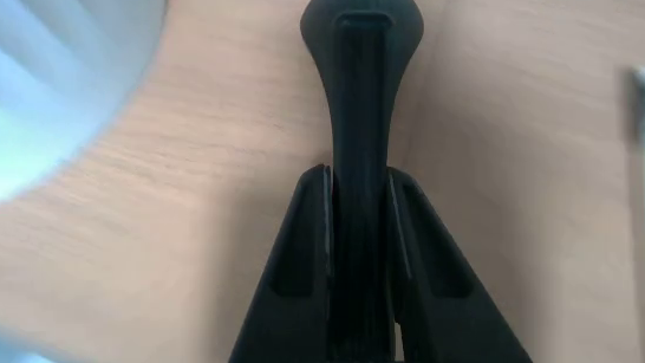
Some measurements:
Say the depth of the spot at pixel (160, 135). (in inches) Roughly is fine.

About 7 in.

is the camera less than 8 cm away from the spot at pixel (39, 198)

No.

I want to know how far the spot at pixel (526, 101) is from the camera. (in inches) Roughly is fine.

About 7 in.

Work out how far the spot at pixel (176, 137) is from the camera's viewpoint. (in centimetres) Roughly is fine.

That's 18 cm.

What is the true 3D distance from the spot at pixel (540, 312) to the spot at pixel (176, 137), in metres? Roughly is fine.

Roughly 0.17 m in a straight line.

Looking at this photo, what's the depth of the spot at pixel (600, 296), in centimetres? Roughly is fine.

15 cm or so.

